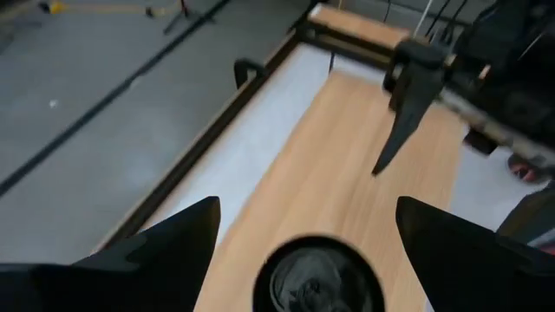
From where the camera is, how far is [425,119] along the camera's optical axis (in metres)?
0.364

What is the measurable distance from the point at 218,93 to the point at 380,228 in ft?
5.405

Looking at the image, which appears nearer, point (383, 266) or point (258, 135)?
point (383, 266)

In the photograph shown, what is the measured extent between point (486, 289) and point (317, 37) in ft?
2.317

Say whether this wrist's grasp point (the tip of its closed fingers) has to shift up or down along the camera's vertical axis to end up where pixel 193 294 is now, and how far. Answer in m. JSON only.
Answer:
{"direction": "down", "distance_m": 0.022}

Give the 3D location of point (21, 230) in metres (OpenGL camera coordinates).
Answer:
(-1.206, -0.337, -1.295)

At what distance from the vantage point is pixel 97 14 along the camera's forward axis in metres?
2.243

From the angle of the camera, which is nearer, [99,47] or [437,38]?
[437,38]

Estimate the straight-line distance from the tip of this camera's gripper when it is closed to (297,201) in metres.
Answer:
0.195

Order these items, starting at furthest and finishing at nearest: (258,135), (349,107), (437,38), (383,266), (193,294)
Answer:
1. (437,38)
2. (258,135)
3. (349,107)
4. (383,266)
5. (193,294)

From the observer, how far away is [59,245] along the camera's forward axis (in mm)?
1260

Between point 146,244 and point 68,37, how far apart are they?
2701 millimetres

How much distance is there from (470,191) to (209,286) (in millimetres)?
448

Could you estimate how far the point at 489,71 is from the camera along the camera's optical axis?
188mm

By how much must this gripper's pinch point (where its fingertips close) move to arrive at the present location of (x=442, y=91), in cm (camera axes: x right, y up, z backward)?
(11.1, 6.9, -9.8)

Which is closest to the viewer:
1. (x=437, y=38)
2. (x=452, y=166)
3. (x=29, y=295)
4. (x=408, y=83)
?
(x=29, y=295)

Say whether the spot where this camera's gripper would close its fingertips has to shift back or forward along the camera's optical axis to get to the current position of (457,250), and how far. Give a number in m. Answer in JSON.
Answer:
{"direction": "back", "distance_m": 0.036}

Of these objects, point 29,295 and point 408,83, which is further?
point 408,83

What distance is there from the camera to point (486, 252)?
65 mm

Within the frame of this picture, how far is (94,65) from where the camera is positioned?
1914 mm

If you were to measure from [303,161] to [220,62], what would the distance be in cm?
179.2

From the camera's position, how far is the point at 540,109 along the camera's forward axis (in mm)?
173

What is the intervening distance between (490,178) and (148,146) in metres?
1.536

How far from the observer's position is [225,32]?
211.8 cm

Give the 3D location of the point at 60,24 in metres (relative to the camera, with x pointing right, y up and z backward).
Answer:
(-1.712, 1.044, -2.162)

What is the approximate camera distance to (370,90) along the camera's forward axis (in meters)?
0.391

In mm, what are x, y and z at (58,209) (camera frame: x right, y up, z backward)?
(-1080, -247, -1354)
